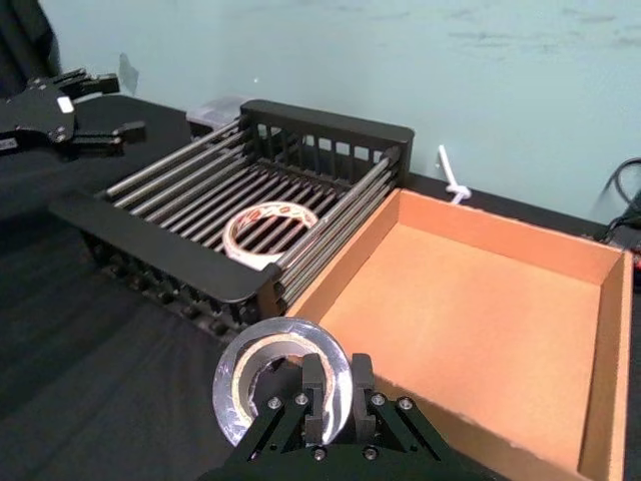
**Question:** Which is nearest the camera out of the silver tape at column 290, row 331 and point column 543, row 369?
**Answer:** the silver tape at column 290, row 331

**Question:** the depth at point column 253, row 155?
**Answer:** 49.3 centimetres

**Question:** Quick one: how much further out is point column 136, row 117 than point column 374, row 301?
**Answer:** 37.1 centimetres

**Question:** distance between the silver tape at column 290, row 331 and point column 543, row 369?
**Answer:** 19.5 centimetres

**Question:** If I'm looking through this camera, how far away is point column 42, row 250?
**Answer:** 41.3 centimetres

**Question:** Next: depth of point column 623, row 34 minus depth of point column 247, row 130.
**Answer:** -15.0 centimetres

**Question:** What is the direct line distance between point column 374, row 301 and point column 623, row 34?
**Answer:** 30.0 centimetres

